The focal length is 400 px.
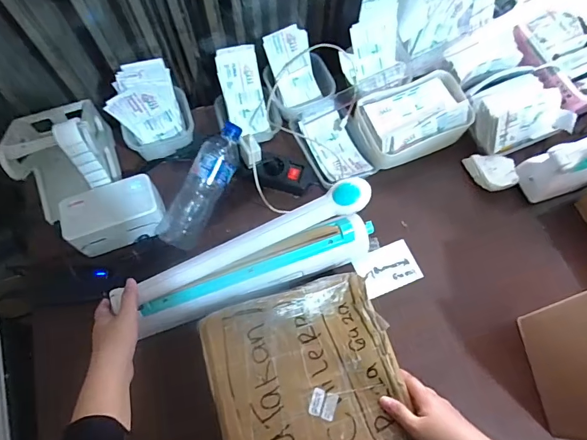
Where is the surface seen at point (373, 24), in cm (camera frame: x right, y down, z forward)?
(15.1, -36.8, 74.8)

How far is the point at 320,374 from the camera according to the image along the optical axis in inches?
21.55

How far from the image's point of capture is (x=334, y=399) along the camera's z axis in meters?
0.530

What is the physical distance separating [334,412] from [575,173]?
1.851 feet

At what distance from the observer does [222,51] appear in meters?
0.732

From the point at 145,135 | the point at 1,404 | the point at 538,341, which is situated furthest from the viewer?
the point at 145,135

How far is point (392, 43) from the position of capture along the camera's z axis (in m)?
0.774

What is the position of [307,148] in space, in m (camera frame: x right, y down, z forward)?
(0.027, -0.132, 0.737)

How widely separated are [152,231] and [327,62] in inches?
17.94

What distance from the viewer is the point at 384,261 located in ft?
2.279

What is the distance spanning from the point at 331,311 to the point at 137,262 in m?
0.337

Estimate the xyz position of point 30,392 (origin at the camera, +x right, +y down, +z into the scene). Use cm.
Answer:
(-40.3, 26.5, 60.8)

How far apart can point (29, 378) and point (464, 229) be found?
0.770 meters

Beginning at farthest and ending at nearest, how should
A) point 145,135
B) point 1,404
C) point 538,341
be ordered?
point 145,135 > point 538,341 > point 1,404

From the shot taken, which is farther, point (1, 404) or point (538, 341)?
point (538, 341)

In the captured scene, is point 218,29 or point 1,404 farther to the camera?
point 218,29

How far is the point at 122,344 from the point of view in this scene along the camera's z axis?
0.483 metres

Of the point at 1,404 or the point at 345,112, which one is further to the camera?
the point at 345,112

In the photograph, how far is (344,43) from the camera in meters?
0.759

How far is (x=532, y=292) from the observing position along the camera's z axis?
68.7cm

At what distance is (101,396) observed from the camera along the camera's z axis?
1.399 feet

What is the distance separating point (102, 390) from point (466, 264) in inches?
23.77

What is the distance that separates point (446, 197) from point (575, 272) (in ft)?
0.849
